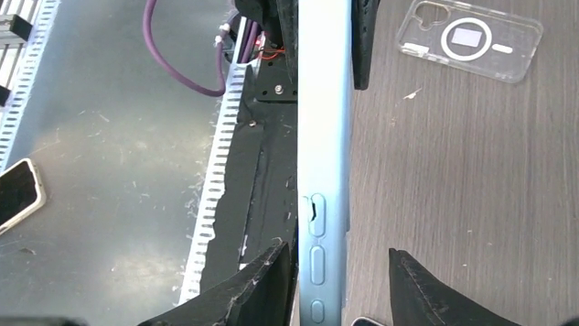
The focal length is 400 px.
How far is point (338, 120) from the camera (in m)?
0.099
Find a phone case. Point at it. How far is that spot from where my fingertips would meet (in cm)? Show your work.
Where the fingertips would meet: at (337, 256), depth ≈ 14.9 cm
Phone case: at (481, 40), depth ≈ 44.7 cm
Forward = object depth - fingertip depth = 44.7 - 14.9 = 29.8 cm
Right of the fingertips ≈ 15.8 cm
Down from the fingertips ≈ -21.1 cm
Total distance = √(forward² + right² + down²) = √(29.8² + 15.8² + (-21.1)²) = 39.8 cm
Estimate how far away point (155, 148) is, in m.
0.516
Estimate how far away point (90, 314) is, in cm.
47.9
